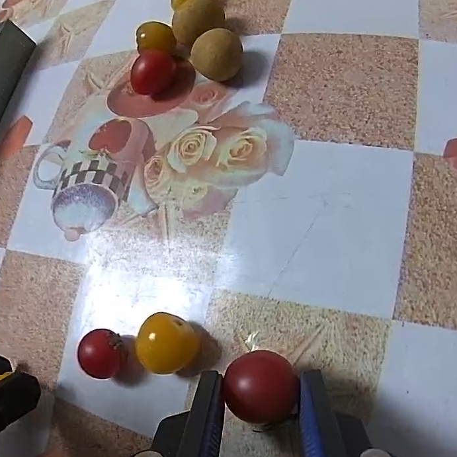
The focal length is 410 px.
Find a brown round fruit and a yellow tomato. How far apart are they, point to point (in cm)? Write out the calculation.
Brown round fruit: pixel (219, 49), depth ≈ 15.6 cm
Yellow tomato: pixel (167, 342), depth ≈ 13.5 cm
Difference across the image ≈ 12.3 cm
Depth difference = 15.6 - 13.5 = 2.1 cm
Straight-line distance = √(difference across the image² + depth difference²) = √(12.3² + 2.1²) = 12.5 cm
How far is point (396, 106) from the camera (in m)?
0.148
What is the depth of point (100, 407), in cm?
15.7
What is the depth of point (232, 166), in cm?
16.2
